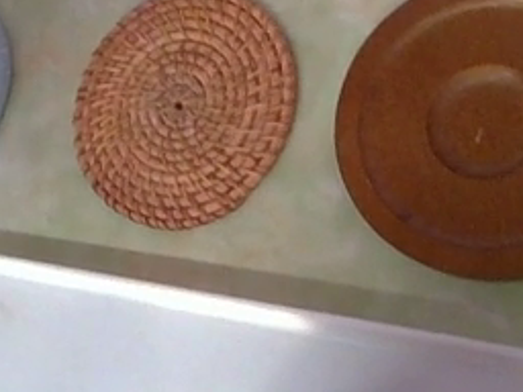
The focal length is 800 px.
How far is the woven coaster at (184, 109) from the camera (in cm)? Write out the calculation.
Real size ≈ 10.5 cm
Opposite edges: (111, 204), (258, 8)
Size in pixels = √((258 - 111)² + (204 - 8)²) = 245 px
Depth = focal length · real size / size in pixels = 800 · 10.5 / 245 = 34.3 cm
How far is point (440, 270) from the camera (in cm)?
27.3
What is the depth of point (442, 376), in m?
0.268
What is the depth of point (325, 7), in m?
0.324
